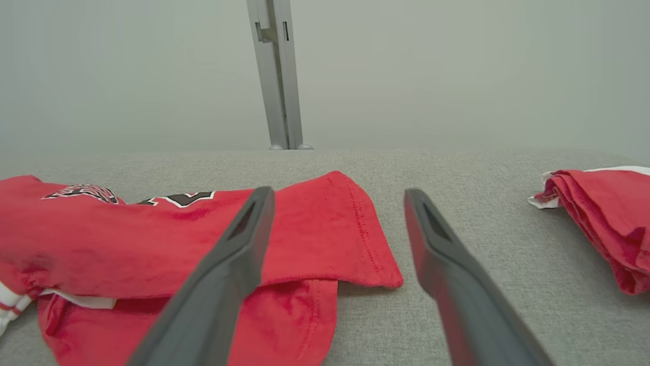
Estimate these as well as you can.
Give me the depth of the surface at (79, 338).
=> 209 mm
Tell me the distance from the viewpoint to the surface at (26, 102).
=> 749 mm
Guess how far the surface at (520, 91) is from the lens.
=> 672 mm
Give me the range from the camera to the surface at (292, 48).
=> 655 mm
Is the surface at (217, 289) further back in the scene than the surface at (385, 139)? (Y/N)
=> N
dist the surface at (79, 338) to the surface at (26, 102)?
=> 823 mm
